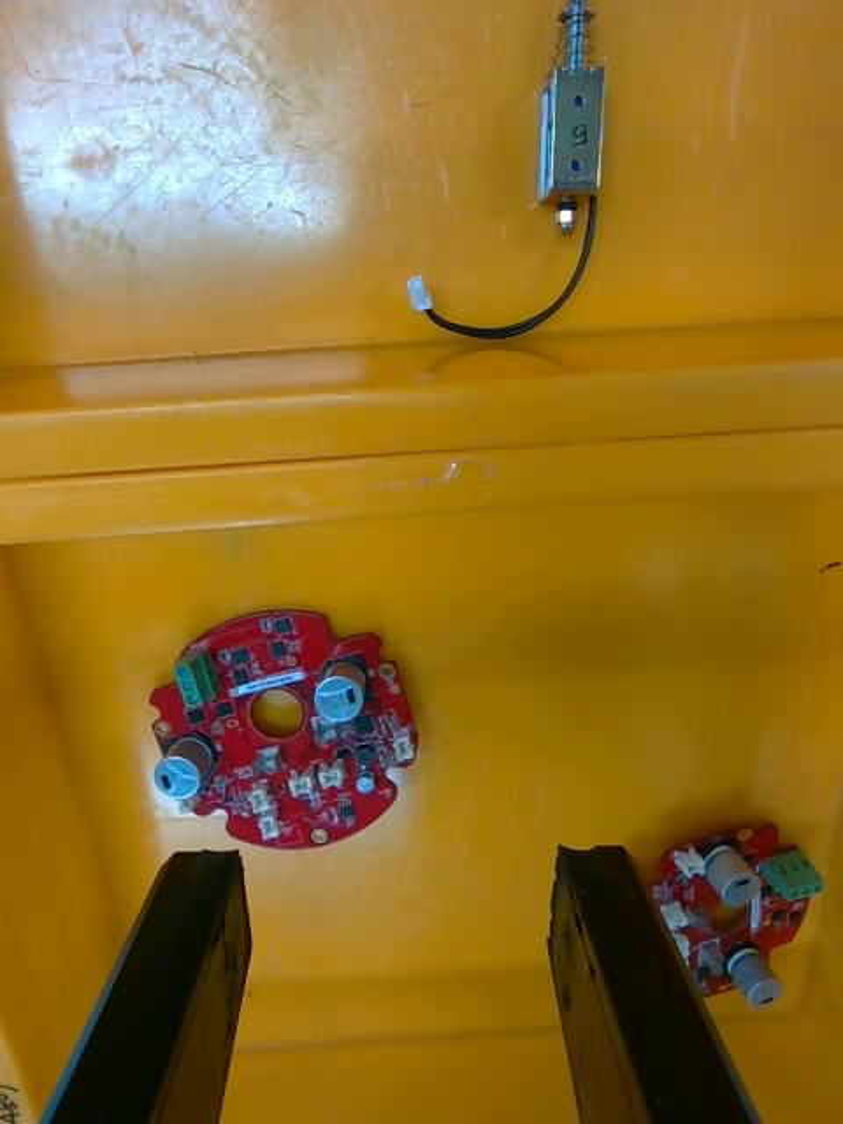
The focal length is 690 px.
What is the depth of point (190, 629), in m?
0.241
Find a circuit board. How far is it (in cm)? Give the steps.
Pixel: (320, 782)
Edges: (208, 756), (403, 691)
Size in the image = sqrt((403 - 208)^2 + (756 - 691)^2) = 206 px
Real size ≈ 7.4 cm
Distance = focal length * real size / size in the image = 690 * 7.4 / 206 = 24.8 cm
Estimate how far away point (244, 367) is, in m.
0.194
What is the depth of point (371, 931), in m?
0.290
